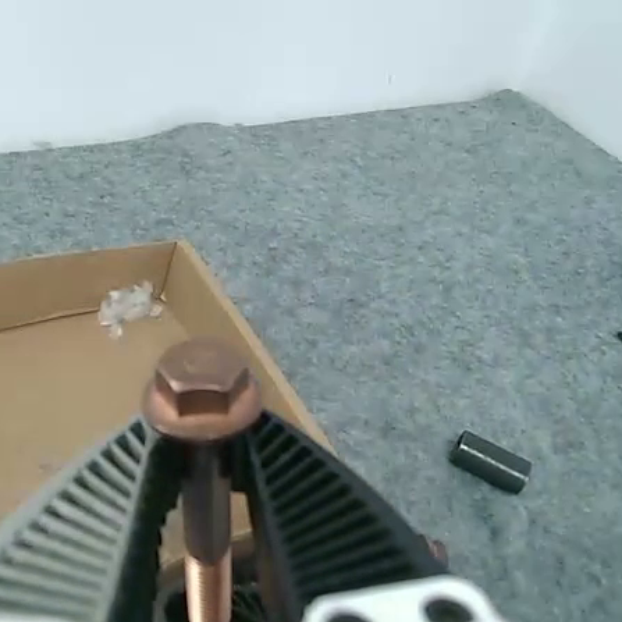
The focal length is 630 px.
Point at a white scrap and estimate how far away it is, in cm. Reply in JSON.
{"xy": [127, 305], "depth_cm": 32.4}
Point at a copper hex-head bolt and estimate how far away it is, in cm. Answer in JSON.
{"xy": [201, 395], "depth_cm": 10.7}
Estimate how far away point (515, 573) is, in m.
0.275
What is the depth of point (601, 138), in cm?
60.5
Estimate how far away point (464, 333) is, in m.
0.382
